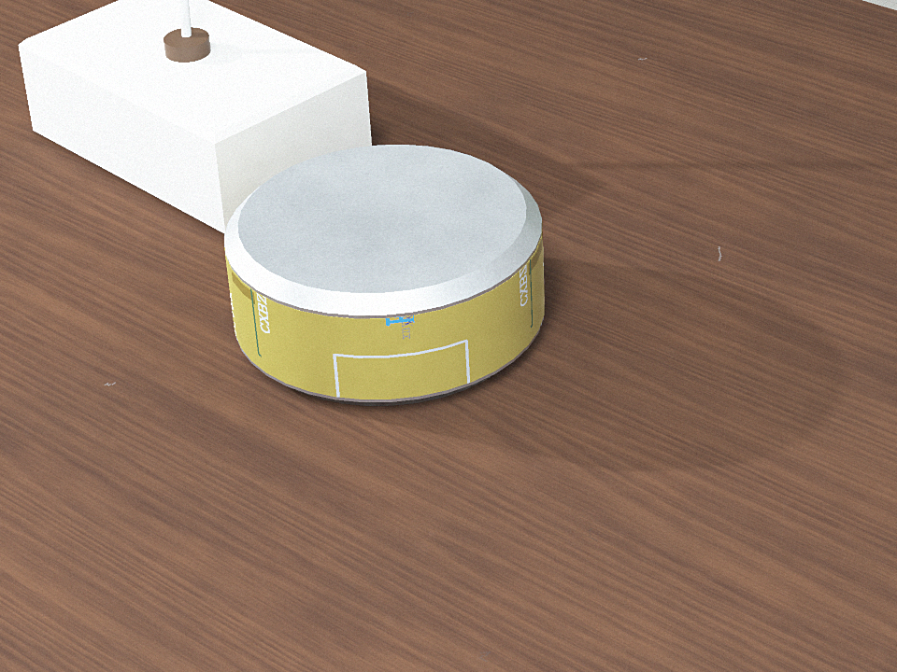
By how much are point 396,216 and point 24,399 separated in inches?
4.33

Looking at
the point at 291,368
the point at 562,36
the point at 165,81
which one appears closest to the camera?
the point at 291,368

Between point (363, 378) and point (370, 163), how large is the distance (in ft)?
0.243

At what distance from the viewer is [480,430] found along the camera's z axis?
1.872 ft

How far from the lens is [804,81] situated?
72.0cm

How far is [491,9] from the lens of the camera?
77.5 cm

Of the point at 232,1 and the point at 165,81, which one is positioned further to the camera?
the point at 232,1

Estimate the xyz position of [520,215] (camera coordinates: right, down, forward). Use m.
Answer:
(0.019, -0.032, 0.590)

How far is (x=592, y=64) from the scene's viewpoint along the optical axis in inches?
29.00

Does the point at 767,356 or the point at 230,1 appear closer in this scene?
the point at 767,356

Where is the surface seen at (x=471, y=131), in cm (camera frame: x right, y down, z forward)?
(0.7, -6.5, 70.3)

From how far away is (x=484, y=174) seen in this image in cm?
61.0

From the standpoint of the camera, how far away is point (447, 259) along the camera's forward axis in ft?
1.883

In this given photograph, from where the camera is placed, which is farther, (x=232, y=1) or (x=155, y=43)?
(x=232, y=1)

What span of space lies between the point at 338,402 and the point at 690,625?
12.4 cm

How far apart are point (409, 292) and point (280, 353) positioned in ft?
0.133

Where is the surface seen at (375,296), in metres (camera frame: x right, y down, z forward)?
(-0.018, -0.010, 0.562)

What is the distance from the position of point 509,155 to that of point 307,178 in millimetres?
97

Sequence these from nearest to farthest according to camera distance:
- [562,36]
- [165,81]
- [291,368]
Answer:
[291,368]
[165,81]
[562,36]

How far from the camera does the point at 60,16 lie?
2.584ft

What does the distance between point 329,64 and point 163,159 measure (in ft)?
0.188

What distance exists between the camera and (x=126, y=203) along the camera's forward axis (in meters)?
0.676

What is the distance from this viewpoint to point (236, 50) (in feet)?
2.235
